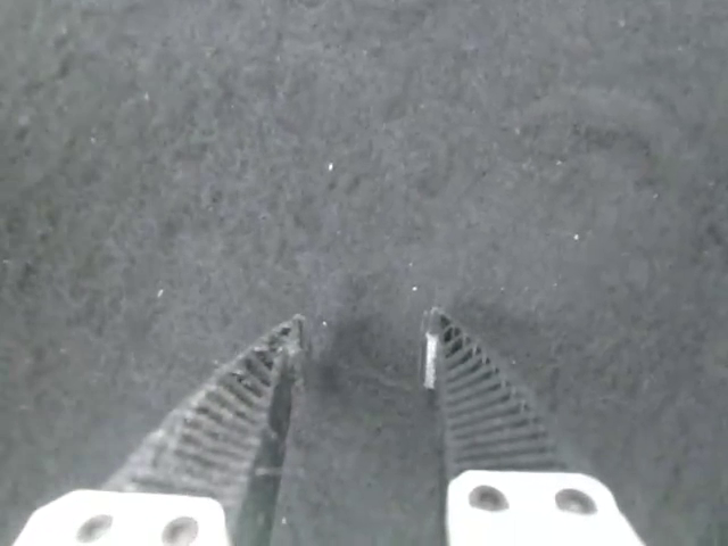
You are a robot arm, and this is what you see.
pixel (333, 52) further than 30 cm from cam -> No.
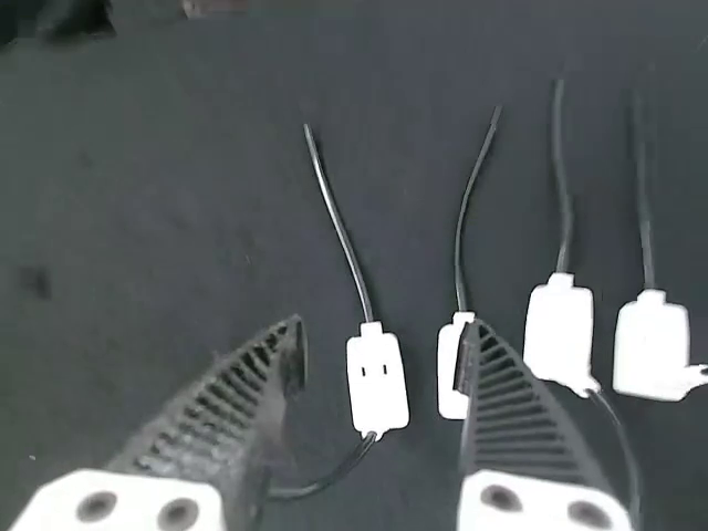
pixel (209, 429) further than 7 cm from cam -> Yes.
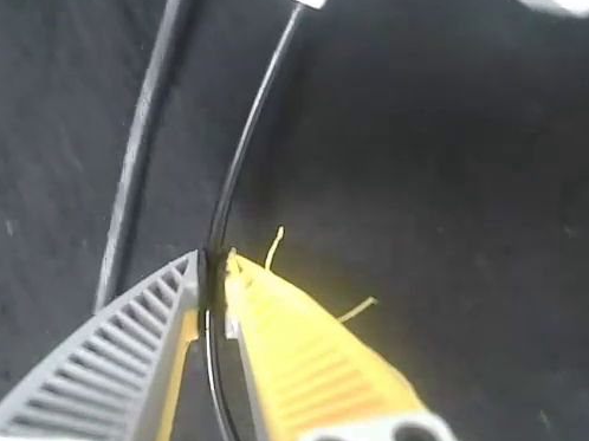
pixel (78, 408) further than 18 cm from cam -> No.
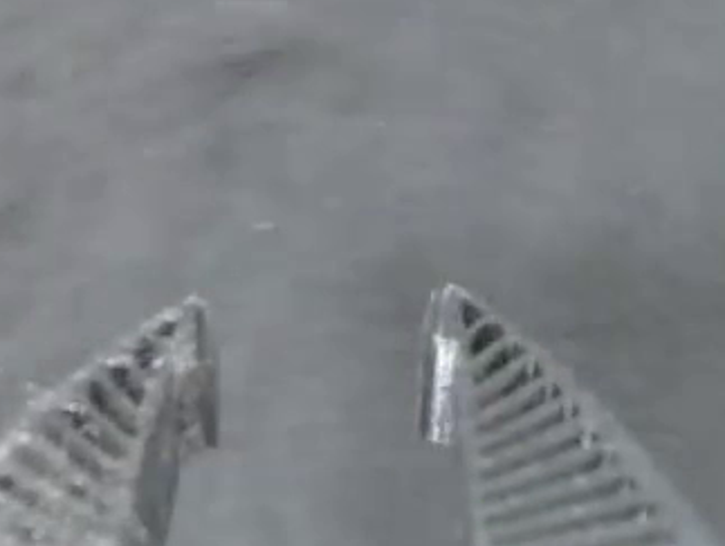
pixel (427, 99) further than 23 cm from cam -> No.
